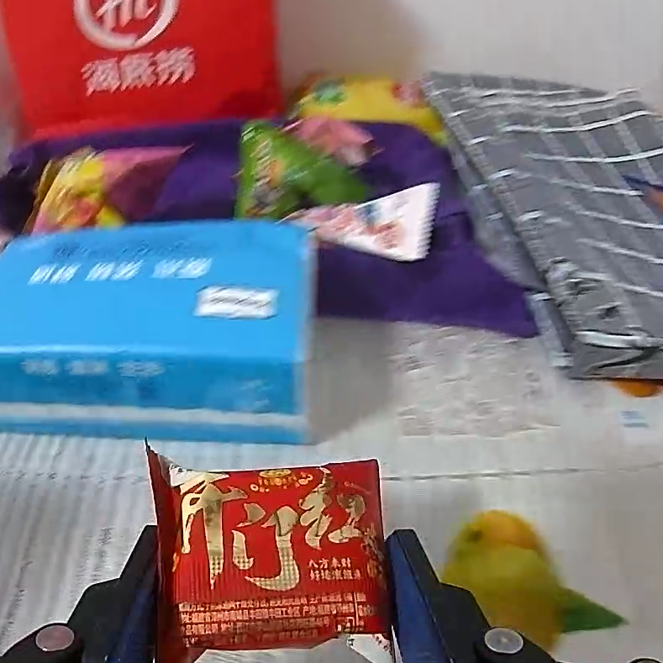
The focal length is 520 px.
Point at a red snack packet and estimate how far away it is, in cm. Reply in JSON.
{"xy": [266, 559], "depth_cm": 9.9}
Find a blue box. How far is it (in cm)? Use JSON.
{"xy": [168, 332], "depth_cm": 17.5}
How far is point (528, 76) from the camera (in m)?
0.410
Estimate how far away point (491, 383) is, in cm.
22.8
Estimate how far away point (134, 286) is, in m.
0.189
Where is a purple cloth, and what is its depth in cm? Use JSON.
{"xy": [453, 286], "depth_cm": 24.0}
